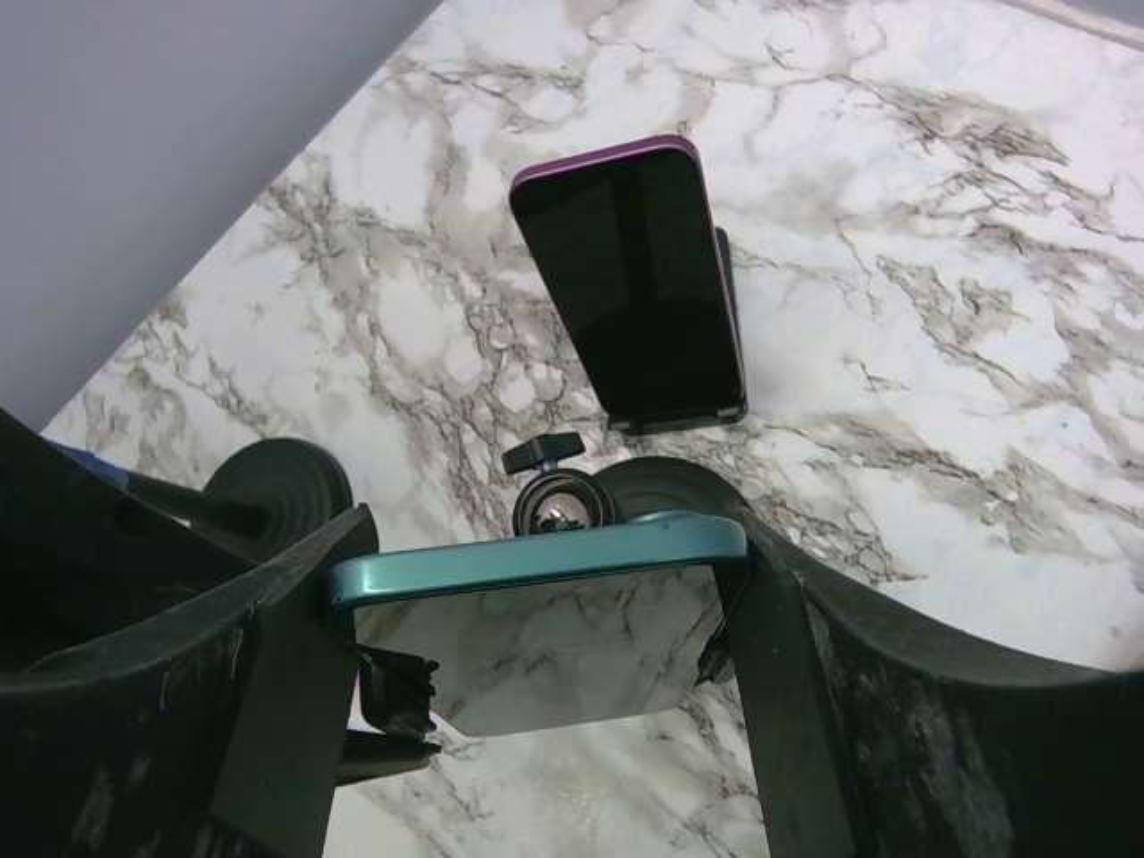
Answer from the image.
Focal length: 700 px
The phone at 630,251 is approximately 7.3 centimetres in width.
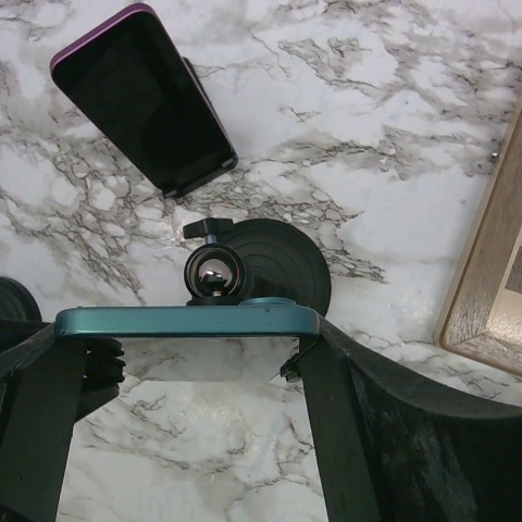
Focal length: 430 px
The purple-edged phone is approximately 7.1 centimetres in width.
